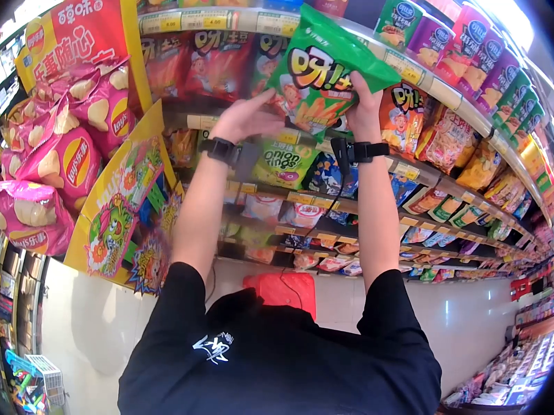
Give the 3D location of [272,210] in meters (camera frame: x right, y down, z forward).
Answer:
(-0.016, 0.011, 0.841)

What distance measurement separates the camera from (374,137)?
31.5 cm

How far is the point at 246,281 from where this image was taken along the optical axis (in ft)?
4.626

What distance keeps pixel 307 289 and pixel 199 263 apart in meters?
0.792

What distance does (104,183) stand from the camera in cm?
25.0

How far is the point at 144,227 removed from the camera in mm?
450

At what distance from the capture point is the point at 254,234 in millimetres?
1049

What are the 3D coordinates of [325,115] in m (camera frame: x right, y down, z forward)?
(0.084, -0.156, 0.332)

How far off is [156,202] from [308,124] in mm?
374

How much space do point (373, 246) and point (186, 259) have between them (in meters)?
0.299

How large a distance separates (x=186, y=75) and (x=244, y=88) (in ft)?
0.473

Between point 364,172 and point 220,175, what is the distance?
0.242m

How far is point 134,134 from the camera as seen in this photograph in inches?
11.50

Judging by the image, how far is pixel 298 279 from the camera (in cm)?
99.2

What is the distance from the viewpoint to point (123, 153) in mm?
277

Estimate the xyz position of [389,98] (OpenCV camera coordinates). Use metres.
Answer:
(0.272, -0.259, 0.409)

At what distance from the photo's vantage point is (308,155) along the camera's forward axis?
0.506 meters
